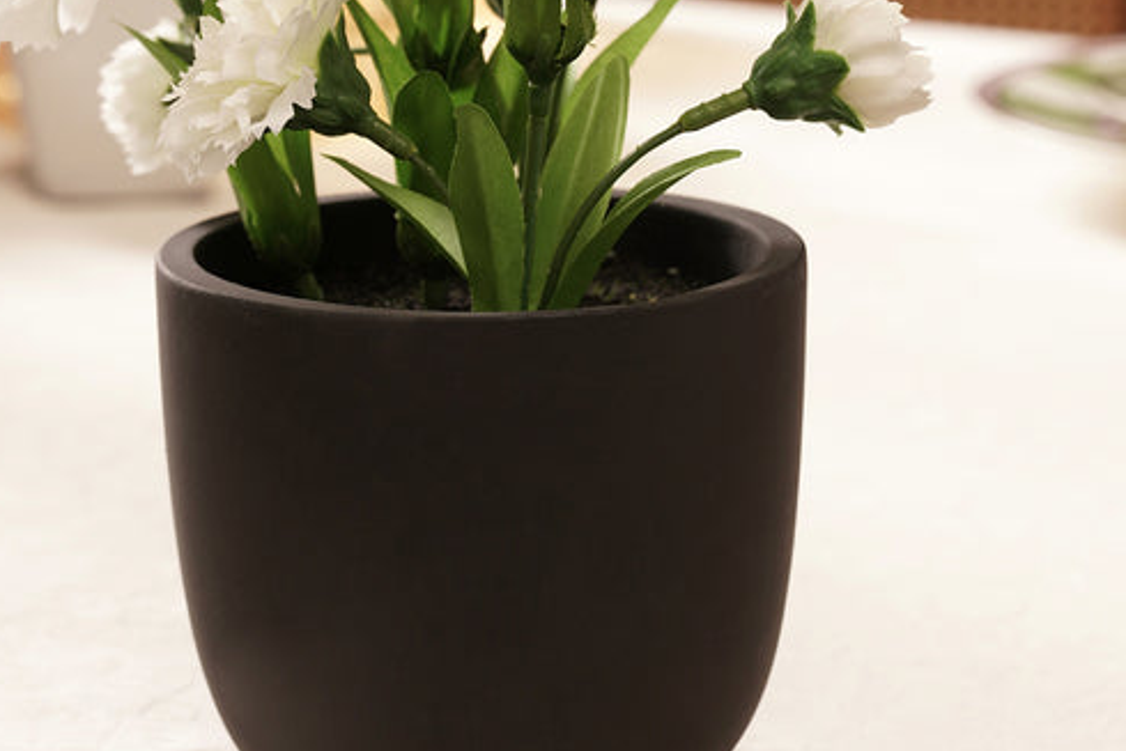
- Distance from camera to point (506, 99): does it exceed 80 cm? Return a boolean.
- false
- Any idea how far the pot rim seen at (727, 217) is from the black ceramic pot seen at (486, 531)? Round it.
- 8 cm
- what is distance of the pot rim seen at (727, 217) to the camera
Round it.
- 58 cm
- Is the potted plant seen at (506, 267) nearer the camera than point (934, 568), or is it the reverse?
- the potted plant seen at (506, 267)
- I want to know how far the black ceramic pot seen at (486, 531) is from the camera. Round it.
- 54 cm
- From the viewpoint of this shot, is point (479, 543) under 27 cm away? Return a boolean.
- false
